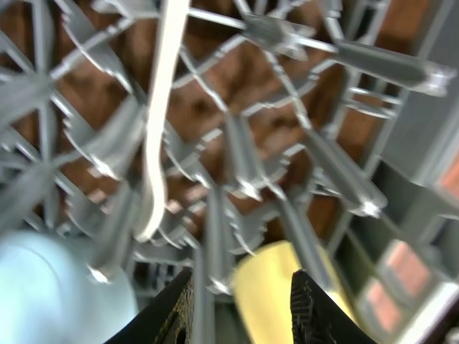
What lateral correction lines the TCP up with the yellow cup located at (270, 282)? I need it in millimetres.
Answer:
right 17 millimetres
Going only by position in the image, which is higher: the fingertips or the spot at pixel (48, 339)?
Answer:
the fingertips
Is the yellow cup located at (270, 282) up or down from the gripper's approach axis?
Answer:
down
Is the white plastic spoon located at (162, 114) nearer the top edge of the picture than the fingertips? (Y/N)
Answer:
Y
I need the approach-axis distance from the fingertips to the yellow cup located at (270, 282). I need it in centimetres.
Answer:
8.0 centimetres
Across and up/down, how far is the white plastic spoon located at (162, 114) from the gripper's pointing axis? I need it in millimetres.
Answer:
left 41 millimetres, up 32 millimetres
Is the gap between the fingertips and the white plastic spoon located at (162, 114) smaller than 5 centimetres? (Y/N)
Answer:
N
